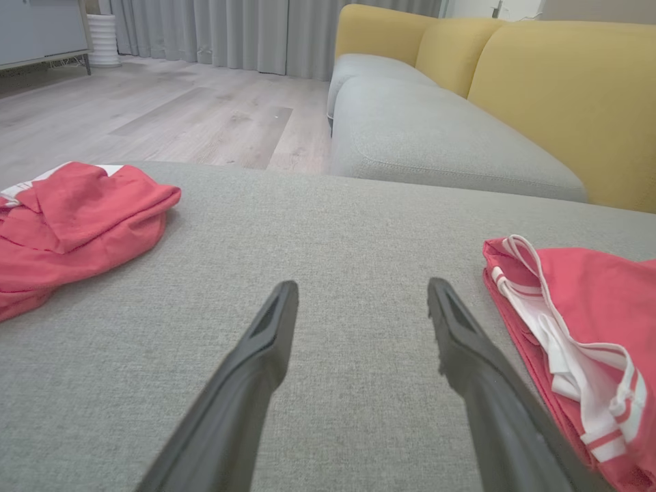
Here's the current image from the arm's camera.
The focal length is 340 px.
Operator: depth of the yellow backrest located at <606, 102>
Give it in mm. Roughly is fine. Tell me briefly.
Robot: About 728mm from the camera.
Operator: depth of the spot at pixel <341, 342>
Give it in mm. Roughly is fine. Tell me briefly.
Robot: About 221mm from the camera.
Operator: depth of the spot at pixel <416, 27>
Give it in mm. Roughly is fine. Tell me briefly.
Robot: About 2513mm from the camera.
Operator: depth of the spot at pixel <11, 23>
Give it in mm. Roughly is fine. Tell me briefly.
Robot: About 1870mm from the camera.
Operator: depth of the spot at pixel <527, 473>
Give it in mm. Roughly is fine. Tell me briefly.
Robot: About 47mm from the camera.
Operator: depth of the spot at pixel <168, 46>
Give it in mm. Roughly is fine. Tell me briefly.
Robot: About 3483mm from the camera.
Operator: What's the distance between the spot at pixel <416, 27> and the spot at pixel <11, 23> (mm)? Roughly is fine. Tell me briefly.
Robot: Around 2496mm.
Operator: Work out how far the spot at pixel <39, 382> is from the camera's viewpoint. Give it in mm. Roughly is fine. Tell me briefly.
Robot: Estimated at 190mm.
